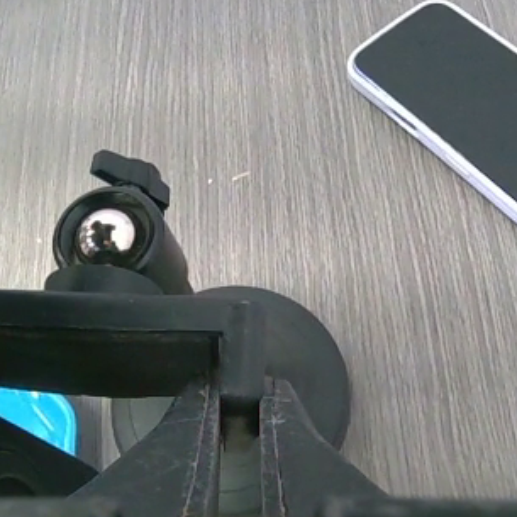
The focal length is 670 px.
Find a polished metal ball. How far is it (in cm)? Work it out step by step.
Location: (105, 231)
Edge pixels: (76, 236), (135, 229)
Size in pixels = √((135 − 76)² + (236 − 229)²) = 59 px
Actual size ≈ 1.5 cm
Distance = focal length × actual size / size in pixels = 670 × 1.5 / 59 = 17.0 cm
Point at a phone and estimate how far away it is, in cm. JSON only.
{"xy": [505, 121], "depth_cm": 34.5}
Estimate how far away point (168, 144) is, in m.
0.387
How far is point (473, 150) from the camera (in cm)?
34.1
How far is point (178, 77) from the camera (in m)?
0.406
